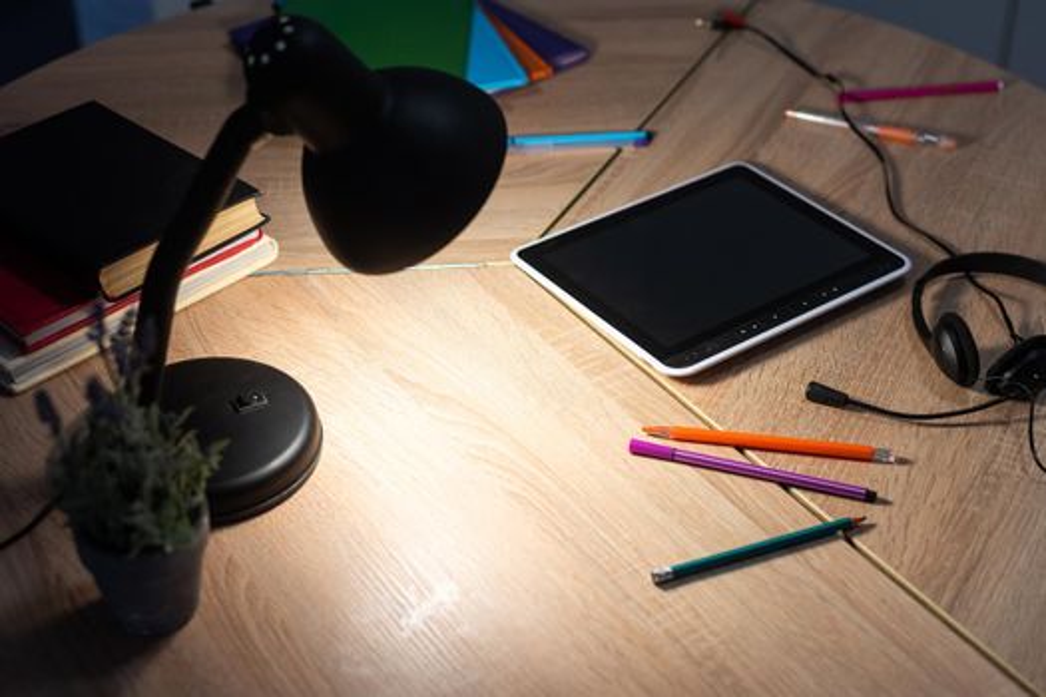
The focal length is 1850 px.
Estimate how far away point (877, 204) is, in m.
1.400
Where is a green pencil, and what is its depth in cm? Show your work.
Location: (752, 550)
Endpoints: (652, 578), (863, 518)
Size in the image = √((863 - 652)² + (578 - 518)²) = 219 px
Physical size ≈ 13.1 cm
Depth = focal length × physical size / size in the image = 1850 × 13.1 / 219 = 110.7 cm
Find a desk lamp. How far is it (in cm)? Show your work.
Location: (355, 206)
Endpoints: (212, 516), (395, 70)
Size in the image = √((395 - 212)² + (516 - 70)²) = 482 px
Physical size ≈ 27.4 cm
Depth = focal length × physical size / size in the image = 1850 × 27.4 / 482 = 105.2 cm
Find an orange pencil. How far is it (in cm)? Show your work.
Location: (772, 443)
Endpoints: (644, 429), (895, 459)
Size in the image = √((895 - 644)² + (459 - 429)²) = 253 px
Physical size ≈ 16.2 cm
Depth = focal length × physical size / size in the image = 1850 × 16.2 / 253 = 118.5 cm
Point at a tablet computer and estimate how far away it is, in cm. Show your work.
Location: (708, 267)
Endpoints: (521, 267), (903, 255)
Size in the image = √((903 - 521)² + (267 - 255)²) = 382 px
Physical size ≈ 27.2 cm
Depth = focal length × physical size / size in the image = 1850 × 27.2 / 382 = 131.7 cm
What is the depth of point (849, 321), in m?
1.289
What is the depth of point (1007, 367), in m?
1.222
